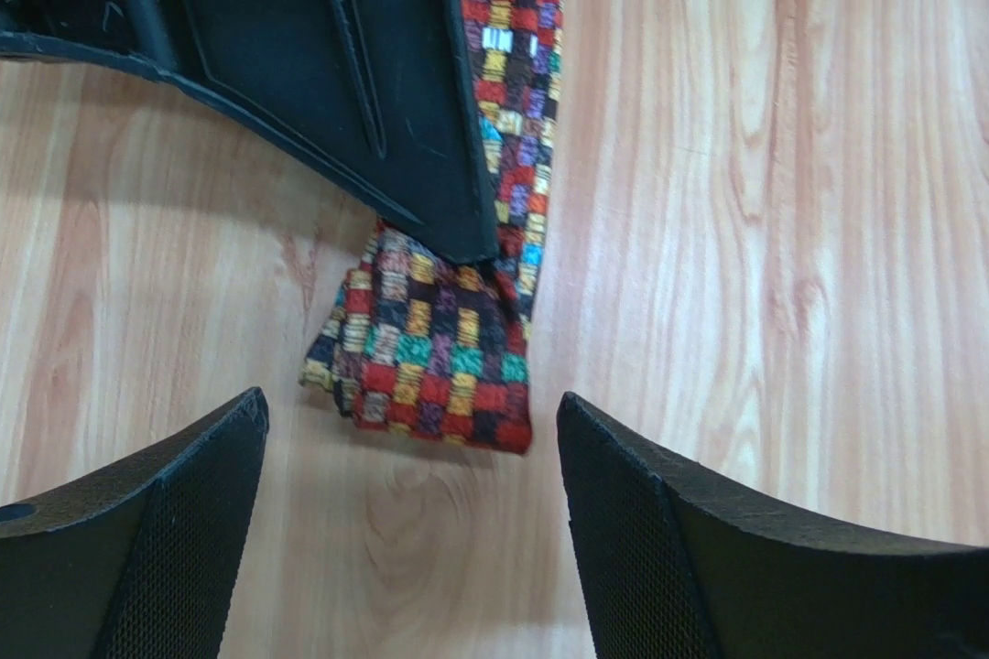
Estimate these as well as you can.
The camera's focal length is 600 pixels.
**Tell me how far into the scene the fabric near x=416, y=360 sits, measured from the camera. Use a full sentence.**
The z-distance from the camera to the fabric near x=416, y=360 is 15.1 centimeters.

